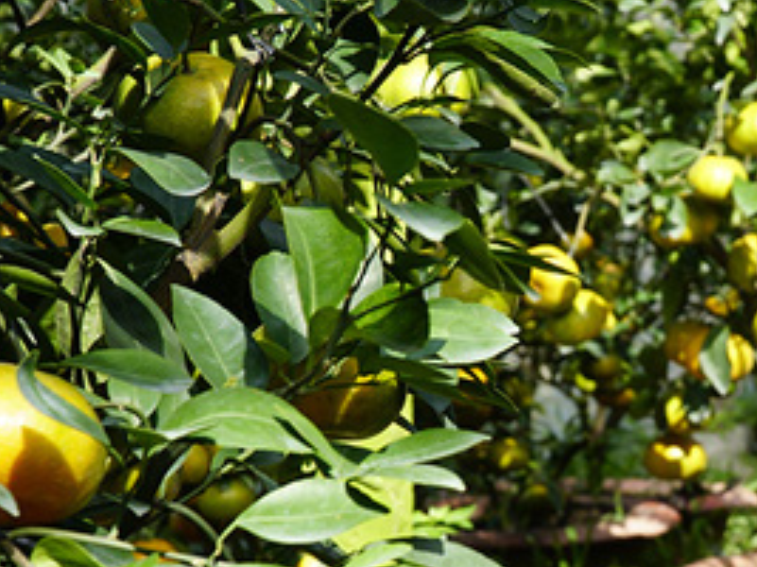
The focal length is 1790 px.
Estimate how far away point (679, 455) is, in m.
3.072
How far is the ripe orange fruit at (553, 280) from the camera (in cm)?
202.7
